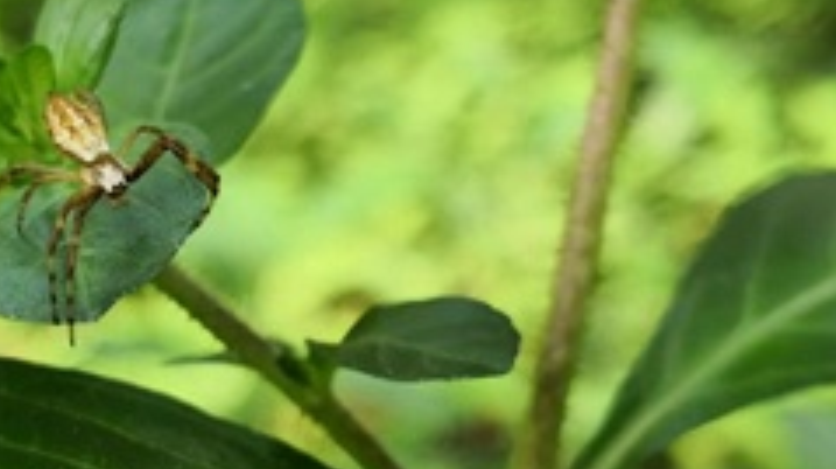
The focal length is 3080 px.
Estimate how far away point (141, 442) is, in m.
0.224
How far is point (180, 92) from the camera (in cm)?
24.2
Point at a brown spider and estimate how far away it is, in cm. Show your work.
Pixel: (92, 187)
Opposite edges: (50, 313), (141, 127)
Apparent size = √((141 − 50)² + (313 − 127)²) = 207 px
Physical size ≈ 1.5 cm
Distance from the camera = focal length × physical size ÷ apparent size = 3080 × 1.5 ÷ 207 = 22.3 cm
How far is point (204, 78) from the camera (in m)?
0.243
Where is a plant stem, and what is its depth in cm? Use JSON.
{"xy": [320, 414], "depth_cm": 23.5}
